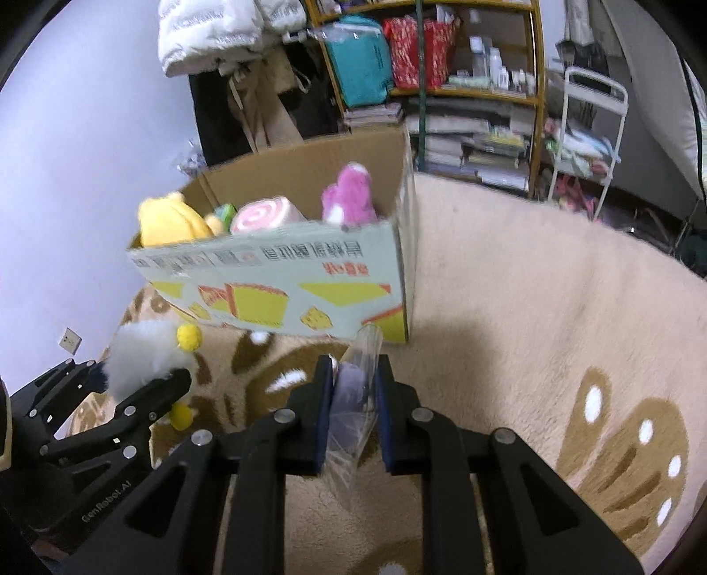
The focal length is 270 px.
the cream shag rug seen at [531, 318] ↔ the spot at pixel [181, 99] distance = 51.5 inches
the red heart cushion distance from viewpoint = not in frame
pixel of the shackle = not in this picture
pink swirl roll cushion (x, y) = [265, 215]
